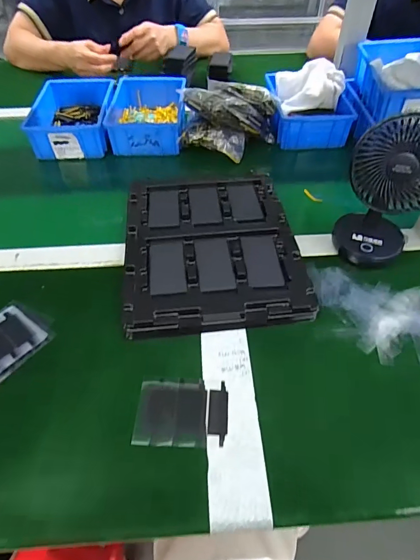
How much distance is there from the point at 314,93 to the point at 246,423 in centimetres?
62.3

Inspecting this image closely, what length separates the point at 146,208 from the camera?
21.03 inches

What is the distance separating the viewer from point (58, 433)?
34.5 centimetres

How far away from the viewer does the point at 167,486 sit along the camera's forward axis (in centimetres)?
31.8

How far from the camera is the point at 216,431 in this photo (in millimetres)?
347

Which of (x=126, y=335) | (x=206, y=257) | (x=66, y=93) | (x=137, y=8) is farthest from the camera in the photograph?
(x=137, y=8)

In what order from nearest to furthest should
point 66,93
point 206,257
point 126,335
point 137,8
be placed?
point 126,335 → point 206,257 → point 66,93 → point 137,8

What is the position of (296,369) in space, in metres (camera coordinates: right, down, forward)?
(0.090, 0.094, 0.384)

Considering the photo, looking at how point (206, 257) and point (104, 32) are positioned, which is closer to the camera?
point (206, 257)

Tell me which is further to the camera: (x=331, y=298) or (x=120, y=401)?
(x=331, y=298)

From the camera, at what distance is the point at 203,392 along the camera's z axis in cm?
37.1

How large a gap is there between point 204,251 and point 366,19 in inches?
23.88

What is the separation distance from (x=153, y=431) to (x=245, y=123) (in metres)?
0.539

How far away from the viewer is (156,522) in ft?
0.996

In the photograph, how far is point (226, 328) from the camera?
418 millimetres

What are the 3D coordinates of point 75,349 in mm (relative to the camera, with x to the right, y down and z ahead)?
(-150, 77, 408)

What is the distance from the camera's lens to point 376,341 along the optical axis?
41.4 cm

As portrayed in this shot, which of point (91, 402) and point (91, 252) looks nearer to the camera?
point (91, 402)

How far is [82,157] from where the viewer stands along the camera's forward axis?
68.0cm

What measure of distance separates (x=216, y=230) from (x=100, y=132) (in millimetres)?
315

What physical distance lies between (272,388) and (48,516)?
0.223 m

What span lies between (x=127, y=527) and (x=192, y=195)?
1.381 feet

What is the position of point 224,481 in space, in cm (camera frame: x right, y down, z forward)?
(1.2, 17.5, 31.9)
